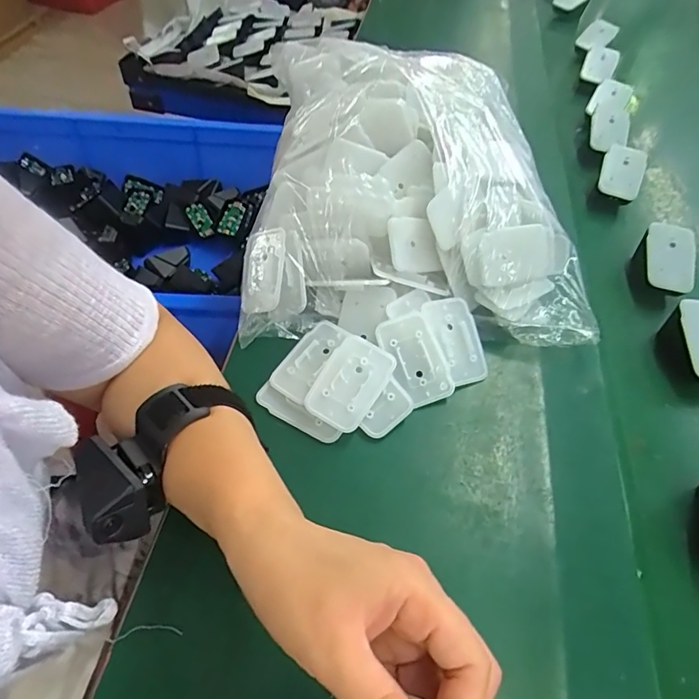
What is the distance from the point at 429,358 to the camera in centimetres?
36.0

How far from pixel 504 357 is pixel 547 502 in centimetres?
12.3

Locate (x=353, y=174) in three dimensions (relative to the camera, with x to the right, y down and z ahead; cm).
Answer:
(0.3, -13.2, 35.9)

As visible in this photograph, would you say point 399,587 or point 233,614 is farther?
point 233,614

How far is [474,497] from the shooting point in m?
0.320

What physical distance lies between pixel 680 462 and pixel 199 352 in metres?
0.351

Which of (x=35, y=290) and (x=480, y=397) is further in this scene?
(x=480, y=397)

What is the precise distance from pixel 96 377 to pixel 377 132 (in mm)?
290

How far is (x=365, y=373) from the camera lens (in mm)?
346

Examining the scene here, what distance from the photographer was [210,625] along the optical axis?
269 mm

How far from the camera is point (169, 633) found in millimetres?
265

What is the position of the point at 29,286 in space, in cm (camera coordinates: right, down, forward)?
(-15.1, -3.0, 22.6)

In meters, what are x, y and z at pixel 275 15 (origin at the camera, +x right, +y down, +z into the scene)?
(-0.148, -0.671, 0.957)

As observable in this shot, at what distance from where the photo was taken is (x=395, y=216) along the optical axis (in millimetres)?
378

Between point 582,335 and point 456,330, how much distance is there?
9.6cm

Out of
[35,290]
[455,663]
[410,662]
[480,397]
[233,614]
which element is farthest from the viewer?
[480,397]

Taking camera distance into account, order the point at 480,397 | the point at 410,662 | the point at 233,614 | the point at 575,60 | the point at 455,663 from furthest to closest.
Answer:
the point at 575,60
the point at 480,397
the point at 233,614
the point at 410,662
the point at 455,663

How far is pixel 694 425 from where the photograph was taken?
1.195 ft

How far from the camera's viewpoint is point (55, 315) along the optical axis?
0.243m

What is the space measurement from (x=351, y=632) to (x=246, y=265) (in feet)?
0.960

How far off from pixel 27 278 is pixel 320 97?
0.303 m

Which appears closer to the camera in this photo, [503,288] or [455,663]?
[455,663]

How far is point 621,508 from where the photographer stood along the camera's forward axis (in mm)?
325
